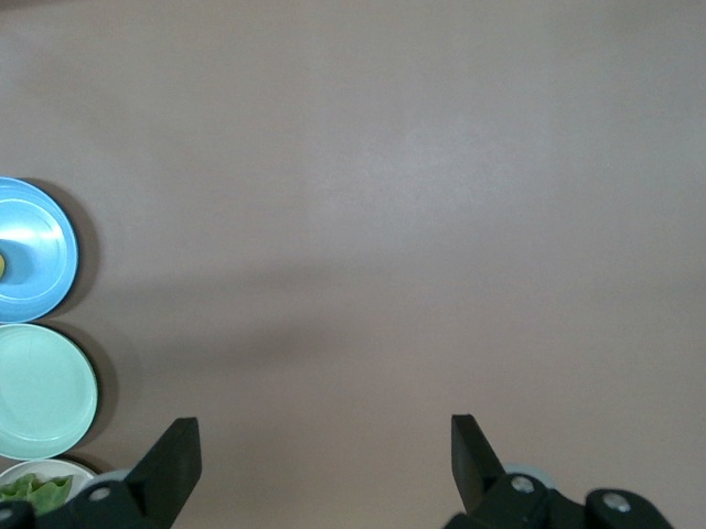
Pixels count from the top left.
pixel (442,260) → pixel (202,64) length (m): 0.414
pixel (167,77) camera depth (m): 0.561
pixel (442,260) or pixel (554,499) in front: pixel (554,499)
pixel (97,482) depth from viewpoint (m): 0.106
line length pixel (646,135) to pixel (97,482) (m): 0.685
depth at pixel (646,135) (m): 0.565
